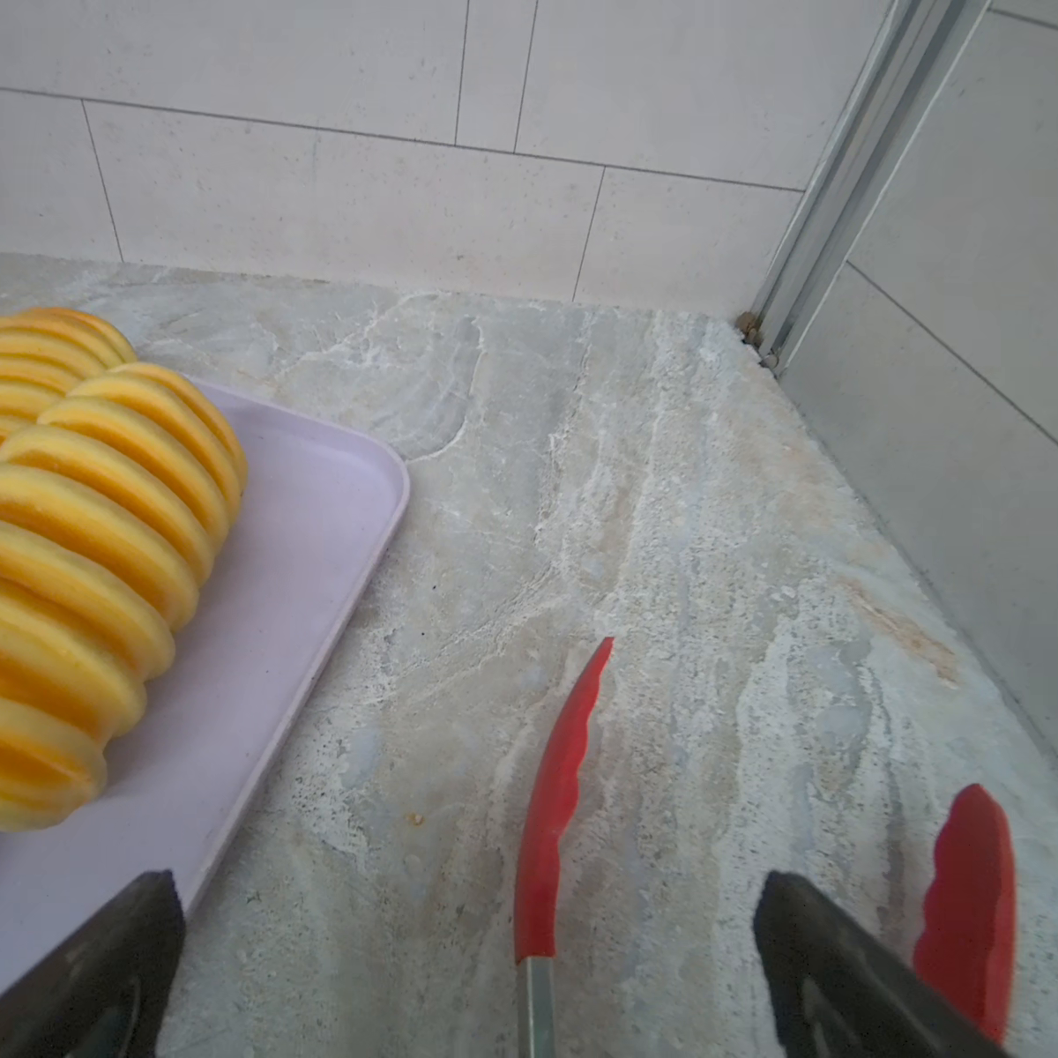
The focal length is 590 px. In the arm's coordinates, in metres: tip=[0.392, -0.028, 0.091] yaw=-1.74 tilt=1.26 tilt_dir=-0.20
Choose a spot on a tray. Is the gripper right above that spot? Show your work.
Tray: pixel (305, 548)
Spot straight below the gripper: (421, 1018)
Error right in the picture ≈ -0.052 m
Error up in the picture ≈ 0.139 m
Picture right, in the arm's axes = (cos(yaw), sin(yaw)) = (cos(-1.74), sin(-1.74)) = (-0.168, -0.986)
Picture up, in the arm's axes = (-sin(yaw), cos(yaw)) = (0.986, -0.168)
Move = error right × picture right + error up × picture up = -0.052 × (-0.168, -0.986) + 0.139 × (0.986, -0.168) = (0.146, 0.028) m
Goal = tip + move = (0.392, -0.028) + (0.146, 0.028) = (0.538, 0.000) m
Length of the move = √(0.146² + 0.028²) = 0.149 m
Lined up (within 0.02 m)? 0.149 ≥ 0.02, so no
